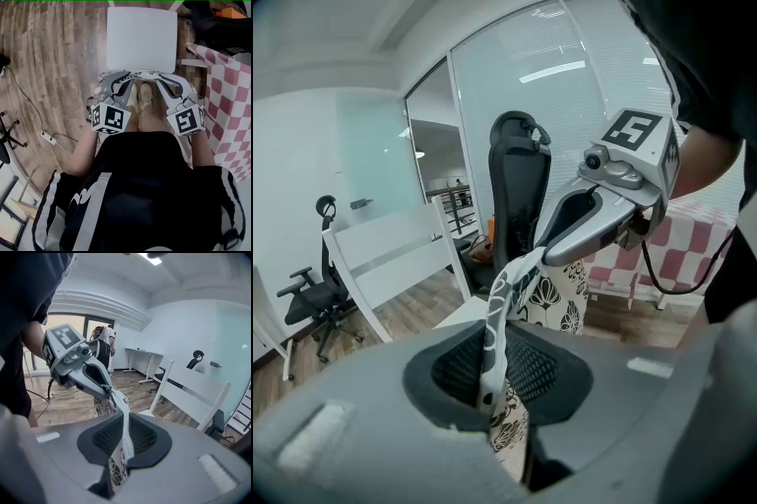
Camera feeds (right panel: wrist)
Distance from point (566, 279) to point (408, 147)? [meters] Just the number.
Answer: 2.24
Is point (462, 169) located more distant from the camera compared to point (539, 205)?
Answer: Yes
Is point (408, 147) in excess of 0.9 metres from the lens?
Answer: Yes
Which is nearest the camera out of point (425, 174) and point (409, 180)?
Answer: point (409, 180)
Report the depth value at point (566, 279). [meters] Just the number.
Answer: 0.17
